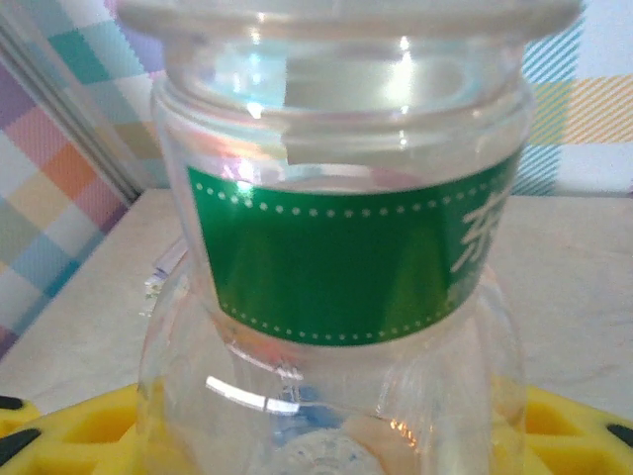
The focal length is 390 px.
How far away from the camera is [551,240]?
1.630 feet

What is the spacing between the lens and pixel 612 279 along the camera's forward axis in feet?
1.44

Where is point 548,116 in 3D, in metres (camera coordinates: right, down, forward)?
(0.292, -0.151, 0.475)

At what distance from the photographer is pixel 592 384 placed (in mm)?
377

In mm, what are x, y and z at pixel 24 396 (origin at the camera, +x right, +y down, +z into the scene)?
(-439, 240, 587)

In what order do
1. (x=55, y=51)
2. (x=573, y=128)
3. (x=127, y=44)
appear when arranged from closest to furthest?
(x=573, y=128) < (x=127, y=44) < (x=55, y=51)

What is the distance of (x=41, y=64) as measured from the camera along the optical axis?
2.337 ft

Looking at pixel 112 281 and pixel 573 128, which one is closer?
pixel 573 128

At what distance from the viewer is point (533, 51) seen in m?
0.43

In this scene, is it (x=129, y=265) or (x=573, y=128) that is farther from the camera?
(x=129, y=265)

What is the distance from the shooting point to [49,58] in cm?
69.6

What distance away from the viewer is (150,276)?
0.68 meters

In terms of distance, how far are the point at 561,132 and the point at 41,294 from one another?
93.7cm

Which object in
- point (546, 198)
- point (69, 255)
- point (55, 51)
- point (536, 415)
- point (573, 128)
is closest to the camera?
point (536, 415)

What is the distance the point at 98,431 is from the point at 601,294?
517 mm

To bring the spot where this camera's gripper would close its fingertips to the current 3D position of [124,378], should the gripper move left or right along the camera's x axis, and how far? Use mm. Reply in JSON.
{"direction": "left", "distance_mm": 271}

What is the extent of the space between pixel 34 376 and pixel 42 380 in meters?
0.02

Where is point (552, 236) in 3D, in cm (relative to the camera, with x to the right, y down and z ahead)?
(31.3, -0.4, 50.1)

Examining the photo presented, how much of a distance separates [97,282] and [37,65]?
1.359 feet

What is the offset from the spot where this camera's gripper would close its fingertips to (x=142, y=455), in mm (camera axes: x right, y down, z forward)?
(-27, -3, -35)

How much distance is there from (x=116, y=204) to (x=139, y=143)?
0.19 metres

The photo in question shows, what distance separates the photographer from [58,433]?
62 mm

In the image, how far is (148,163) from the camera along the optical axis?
0.84m

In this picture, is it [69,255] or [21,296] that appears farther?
[69,255]

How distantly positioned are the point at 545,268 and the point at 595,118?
0.19 metres

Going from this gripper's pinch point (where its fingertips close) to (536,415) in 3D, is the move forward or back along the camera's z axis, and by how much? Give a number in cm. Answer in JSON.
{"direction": "back", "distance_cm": 2.7}

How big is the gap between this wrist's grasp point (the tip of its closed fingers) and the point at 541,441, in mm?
48
